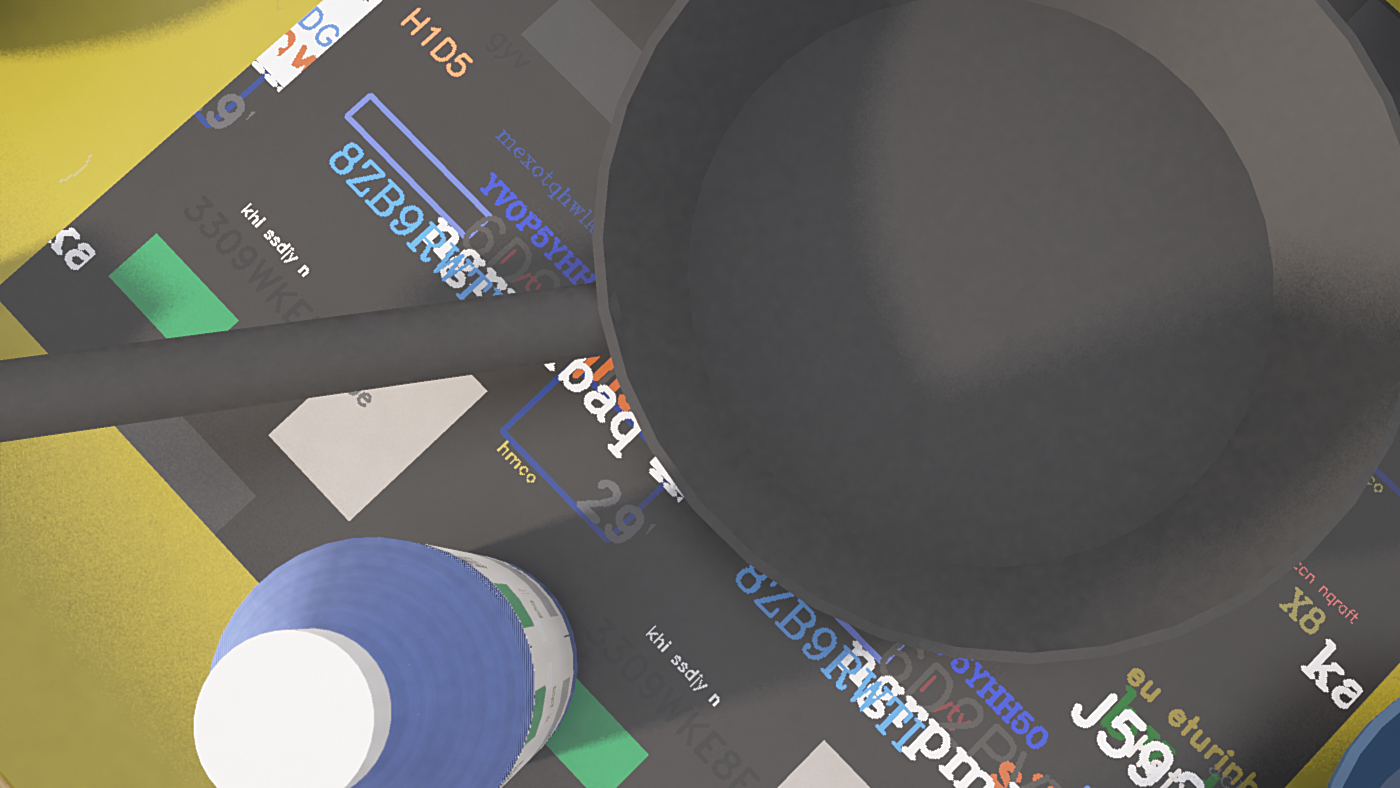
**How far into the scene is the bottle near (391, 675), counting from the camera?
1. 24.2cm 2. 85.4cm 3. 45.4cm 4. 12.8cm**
1

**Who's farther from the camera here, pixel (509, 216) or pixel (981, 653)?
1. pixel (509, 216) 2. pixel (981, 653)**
1

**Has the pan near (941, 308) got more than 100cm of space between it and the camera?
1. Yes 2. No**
2

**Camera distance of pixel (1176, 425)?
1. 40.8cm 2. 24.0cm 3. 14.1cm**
1

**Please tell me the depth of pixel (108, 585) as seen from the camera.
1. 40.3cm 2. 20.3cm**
1

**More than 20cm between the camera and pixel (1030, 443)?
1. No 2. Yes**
2

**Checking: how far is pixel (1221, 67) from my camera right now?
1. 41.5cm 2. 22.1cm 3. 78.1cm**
1

